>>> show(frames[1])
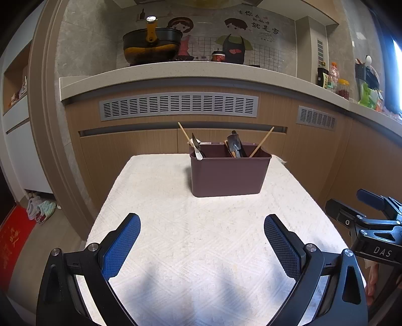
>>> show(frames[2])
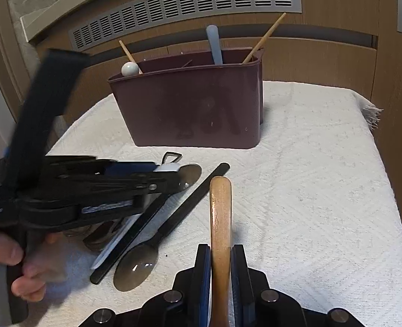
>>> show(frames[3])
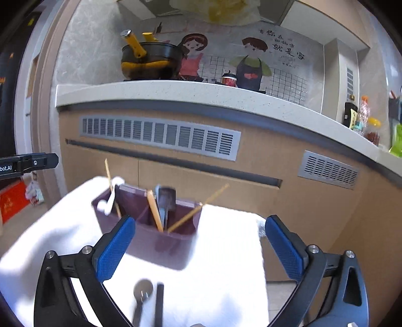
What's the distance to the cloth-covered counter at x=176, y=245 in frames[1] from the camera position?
I'd say 0.248 meters.
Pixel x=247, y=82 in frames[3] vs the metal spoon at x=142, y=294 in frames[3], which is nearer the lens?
The metal spoon at x=142, y=294 in frames[3], it seems.
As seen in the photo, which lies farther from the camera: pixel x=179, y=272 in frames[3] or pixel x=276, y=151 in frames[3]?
That would be pixel x=276, y=151 in frames[3].
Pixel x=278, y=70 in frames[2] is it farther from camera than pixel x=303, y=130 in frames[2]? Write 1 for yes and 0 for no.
1
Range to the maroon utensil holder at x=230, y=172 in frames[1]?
The maroon utensil holder at x=230, y=172 in frames[1] sits about 0.336 meters away.
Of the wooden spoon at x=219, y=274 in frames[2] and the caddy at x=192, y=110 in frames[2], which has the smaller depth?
Pretty sure it's the wooden spoon.
